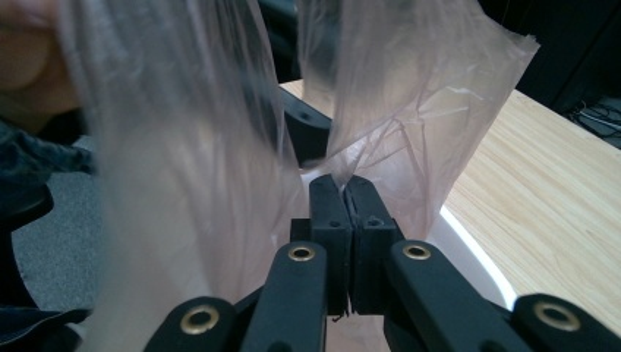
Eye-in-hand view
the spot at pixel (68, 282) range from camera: 96.3 centimetres
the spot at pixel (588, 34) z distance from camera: 123.7 centimetres
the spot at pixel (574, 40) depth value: 126.7 centimetres
